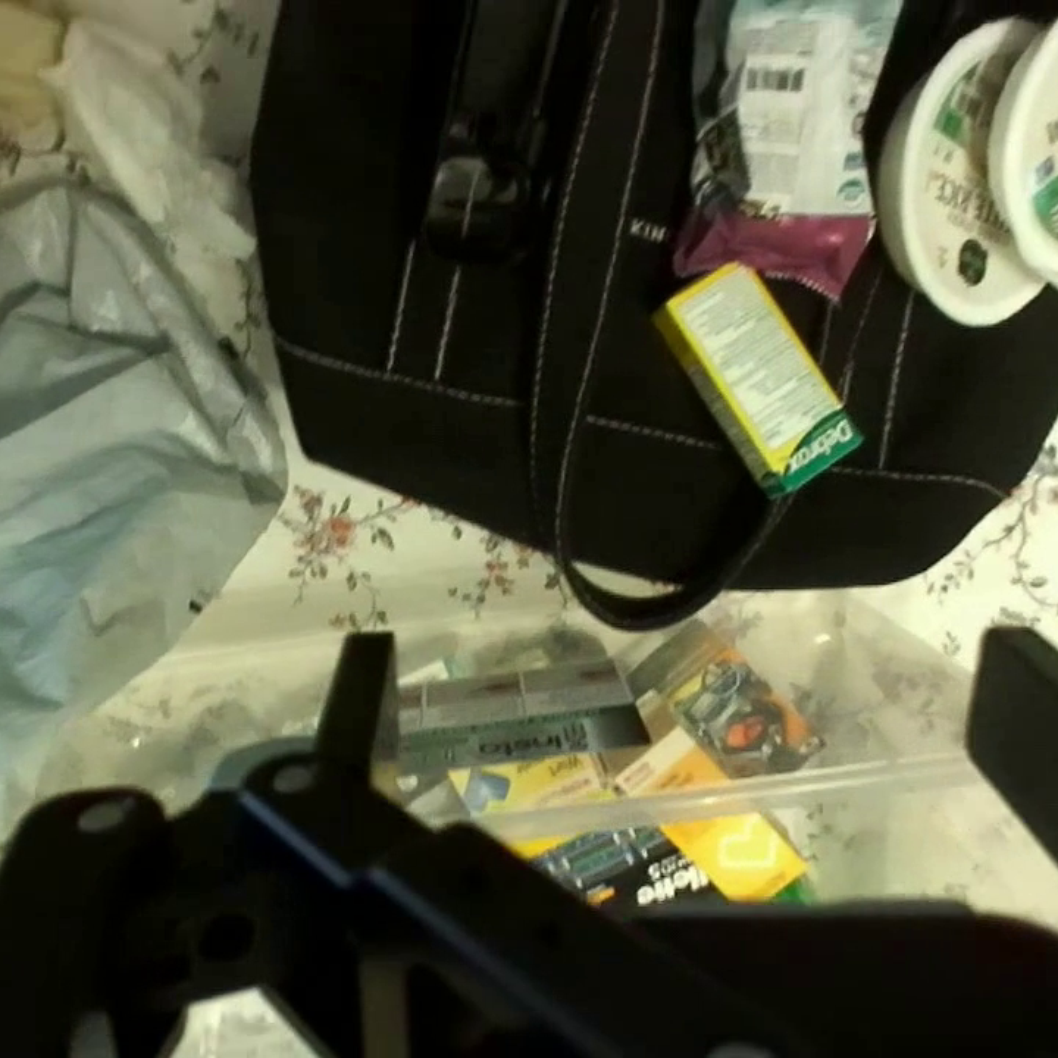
Give me the depth of the silver pouch seen at (805, 109).
1: 0.454 metres
2: 0.296 metres
1: 0.454 metres
Estimate the actual length of the yellow-green box seen at (754, 384).
1: 0.065 metres
2: 0.105 metres
2: 0.105 metres
0.024 metres: is the yellow-green box seen at (754, 384) wider than that?
1: No
2: Yes
2: Yes
Where along the depth axis is the yellow-green box seen at (754, 384), counting from the camera?
1: 3.624 metres
2: 1.863 metres
3: 0.957 metres
4: 0.492 metres
4: 0.492 metres
